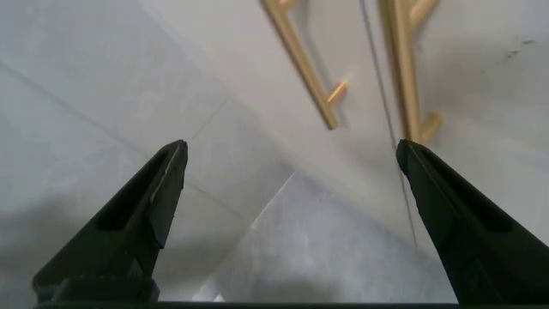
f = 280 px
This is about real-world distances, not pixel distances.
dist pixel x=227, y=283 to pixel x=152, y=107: 64.8 cm
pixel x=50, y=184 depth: 47.6 cm
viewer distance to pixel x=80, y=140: 47.2 cm
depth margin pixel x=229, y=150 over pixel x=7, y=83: 29.1 cm
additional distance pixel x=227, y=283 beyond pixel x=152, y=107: 39.2 cm
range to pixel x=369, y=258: 70.4 cm
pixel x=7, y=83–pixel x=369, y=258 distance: 78.0 cm
